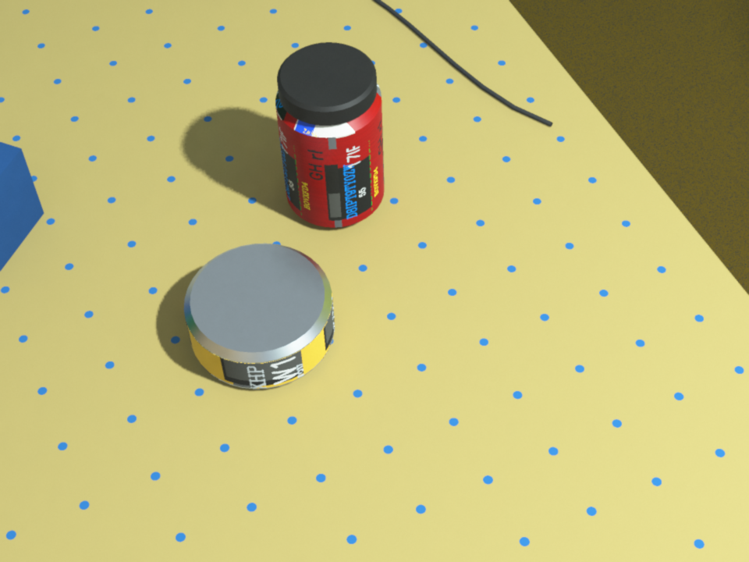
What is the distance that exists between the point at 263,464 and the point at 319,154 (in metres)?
0.182

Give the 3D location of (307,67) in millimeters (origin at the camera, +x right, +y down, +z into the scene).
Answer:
(-39, -123, 748)

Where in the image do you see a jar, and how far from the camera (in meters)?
(331,133), 0.741 meters

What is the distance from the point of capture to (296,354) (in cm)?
72.1

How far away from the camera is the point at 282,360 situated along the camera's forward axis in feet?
2.357

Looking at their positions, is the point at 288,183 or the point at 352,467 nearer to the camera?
the point at 352,467

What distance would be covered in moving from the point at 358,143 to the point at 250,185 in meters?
0.111

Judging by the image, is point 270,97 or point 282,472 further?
point 270,97

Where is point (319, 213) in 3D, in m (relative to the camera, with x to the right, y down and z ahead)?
(-0.034, -0.042, 0.797)

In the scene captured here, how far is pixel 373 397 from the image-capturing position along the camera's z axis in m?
0.736

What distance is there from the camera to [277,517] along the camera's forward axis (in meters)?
0.692

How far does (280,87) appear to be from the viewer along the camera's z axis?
0.740m

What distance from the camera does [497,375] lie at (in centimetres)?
74.3

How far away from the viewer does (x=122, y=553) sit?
0.681m

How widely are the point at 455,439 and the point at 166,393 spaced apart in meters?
0.167

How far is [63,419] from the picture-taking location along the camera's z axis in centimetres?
73.2

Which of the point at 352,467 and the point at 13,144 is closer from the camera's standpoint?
the point at 352,467

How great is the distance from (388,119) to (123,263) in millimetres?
203
